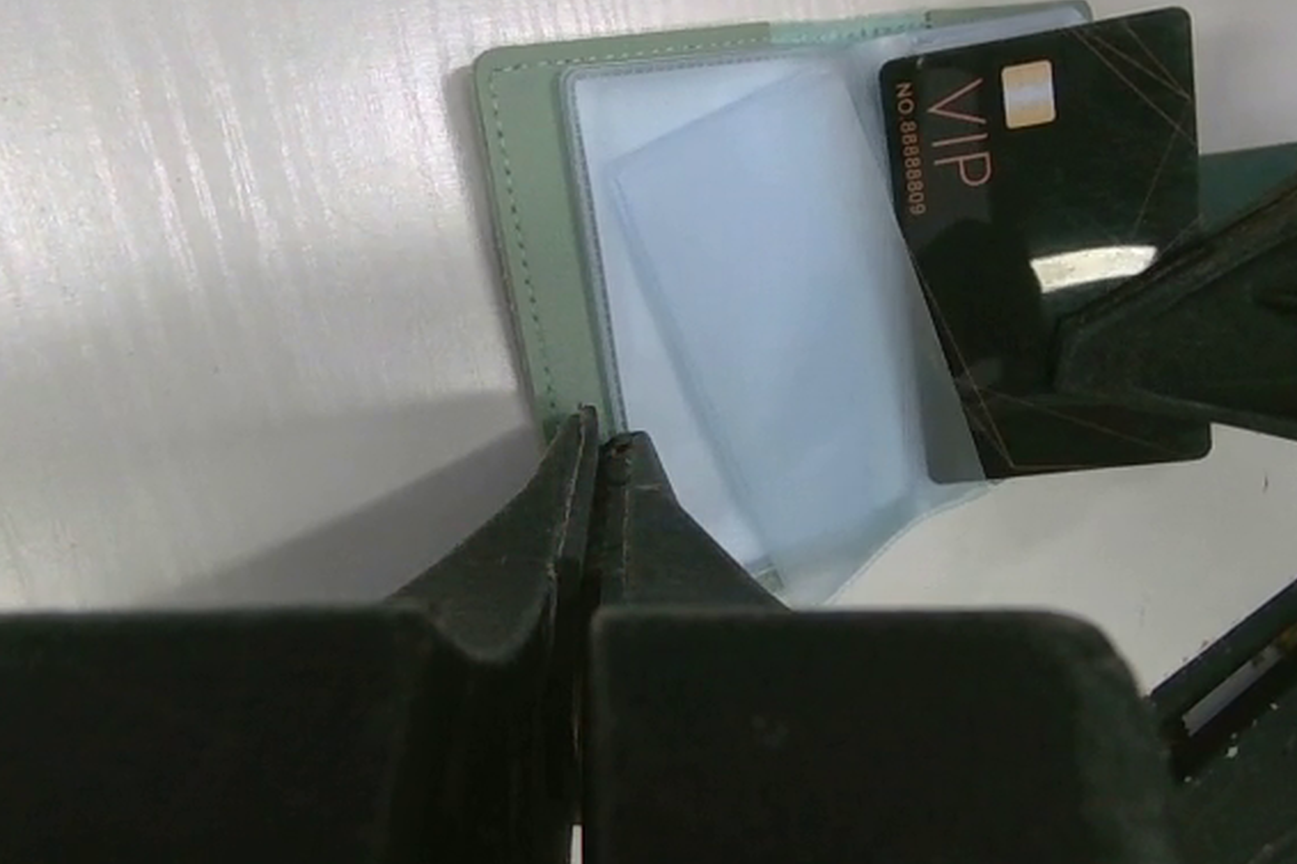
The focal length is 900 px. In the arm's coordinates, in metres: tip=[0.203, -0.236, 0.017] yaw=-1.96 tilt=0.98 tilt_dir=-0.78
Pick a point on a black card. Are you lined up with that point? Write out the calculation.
Black card: at (1043, 152)
Where the gripper would land if lowered vertically: (596, 449)
Gap right in the image ≈ 0.078 m
Gap up in the image ≈ 0.054 m
Image right, in the arm's axes = (cos(yaw), sin(yaw)) = (cos(-1.96), sin(-1.96)) = (-0.379, -0.925)
Image up, in the arm's axes = (-sin(yaw), cos(yaw)) = (0.925, -0.379)
Move = gap right × image right + gap up × image up = 0.078 × (-0.379, -0.925) + 0.054 × (0.925, -0.379) = (0.020, -0.093) m
Target = tip + move = (0.203, -0.236) + (0.020, -0.093) = (0.223, -0.329) m
Distance to move = √(0.020² + (-0.093)²) = 0.095 m
Lined up (within 0.02 m)? 0.095 ≥ 0.02, so no
